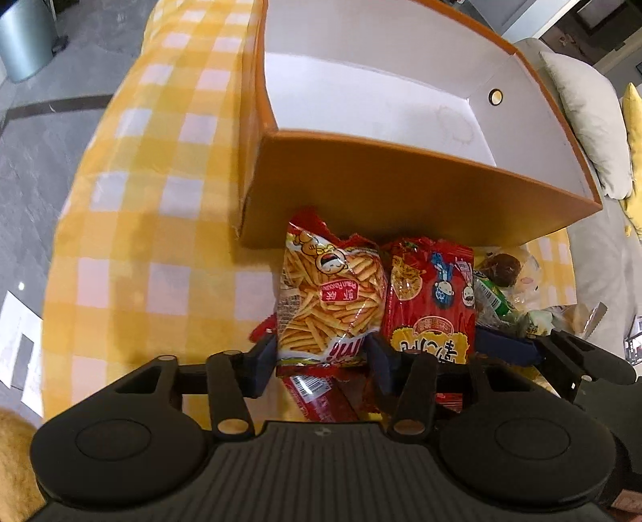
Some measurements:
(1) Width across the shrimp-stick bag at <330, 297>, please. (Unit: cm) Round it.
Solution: 5 centimeters
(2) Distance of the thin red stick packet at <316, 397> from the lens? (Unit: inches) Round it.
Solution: 7 inches
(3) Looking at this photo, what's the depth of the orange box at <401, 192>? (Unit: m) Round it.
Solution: 0.14 meters
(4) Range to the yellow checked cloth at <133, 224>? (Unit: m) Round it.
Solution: 0.17 meters
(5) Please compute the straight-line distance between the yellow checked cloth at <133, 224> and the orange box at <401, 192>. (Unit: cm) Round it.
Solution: 17 centimeters
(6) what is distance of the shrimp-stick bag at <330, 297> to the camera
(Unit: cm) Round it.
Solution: 14 centimeters
